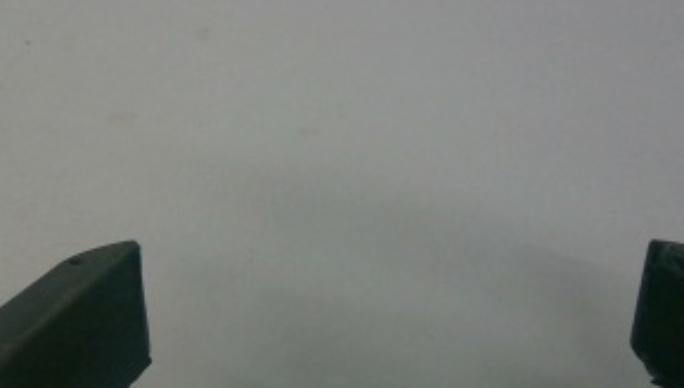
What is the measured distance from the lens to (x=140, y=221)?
143 millimetres

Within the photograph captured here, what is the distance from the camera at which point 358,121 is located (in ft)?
0.527

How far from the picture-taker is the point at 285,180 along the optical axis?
5.86 inches

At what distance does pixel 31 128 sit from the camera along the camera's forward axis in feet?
0.539

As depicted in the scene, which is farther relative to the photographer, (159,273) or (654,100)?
(654,100)

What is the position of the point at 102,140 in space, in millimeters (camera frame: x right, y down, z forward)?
(-74, -16, 160)

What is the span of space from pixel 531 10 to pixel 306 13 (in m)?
0.080

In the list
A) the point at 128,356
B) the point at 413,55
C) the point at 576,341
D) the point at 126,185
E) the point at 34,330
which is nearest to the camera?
the point at 34,330

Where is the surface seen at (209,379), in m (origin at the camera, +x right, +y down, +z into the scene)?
(-0.031, 0.043, 0.117)

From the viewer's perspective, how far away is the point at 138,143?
15.9 centimetres

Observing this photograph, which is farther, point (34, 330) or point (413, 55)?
point (413, 55)

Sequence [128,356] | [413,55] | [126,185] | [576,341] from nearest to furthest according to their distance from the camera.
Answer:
[128,356], [576,341], [126,185], [413,55]

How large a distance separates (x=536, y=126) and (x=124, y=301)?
0.126 metres

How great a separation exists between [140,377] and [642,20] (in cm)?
19.4

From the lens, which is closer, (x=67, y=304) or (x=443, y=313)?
(x=67, y=304)

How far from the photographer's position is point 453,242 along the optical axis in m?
0.136

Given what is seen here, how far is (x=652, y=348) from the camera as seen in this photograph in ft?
0.278

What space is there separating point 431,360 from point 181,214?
0.257ft

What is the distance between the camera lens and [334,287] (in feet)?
0.425

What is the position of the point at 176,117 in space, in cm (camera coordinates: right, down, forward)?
(-5.3, -2.4, 16.4)

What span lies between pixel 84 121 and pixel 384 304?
0.369 ft

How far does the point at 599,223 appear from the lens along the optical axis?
0.137 meters

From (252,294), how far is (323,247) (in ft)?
0.073
